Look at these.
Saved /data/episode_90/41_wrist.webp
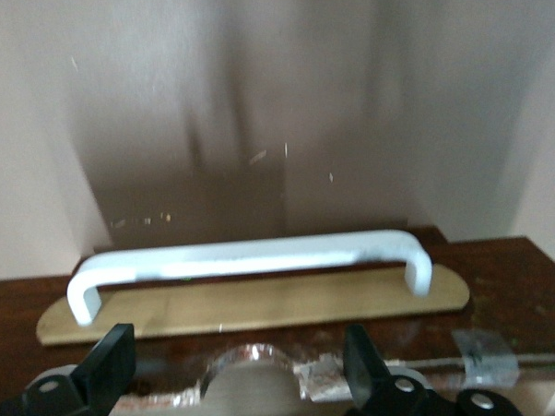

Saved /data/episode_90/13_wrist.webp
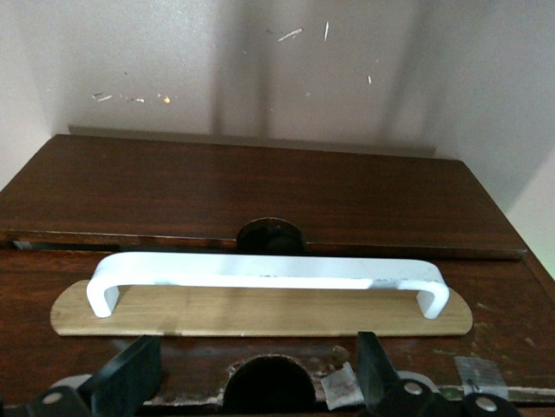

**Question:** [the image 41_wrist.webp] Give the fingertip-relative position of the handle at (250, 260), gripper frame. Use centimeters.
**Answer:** 0.3 cm to the right, 2.6 cm up and 3.1 cm forward.

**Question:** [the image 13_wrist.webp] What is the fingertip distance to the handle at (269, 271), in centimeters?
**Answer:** Distance is 4.3 cm.

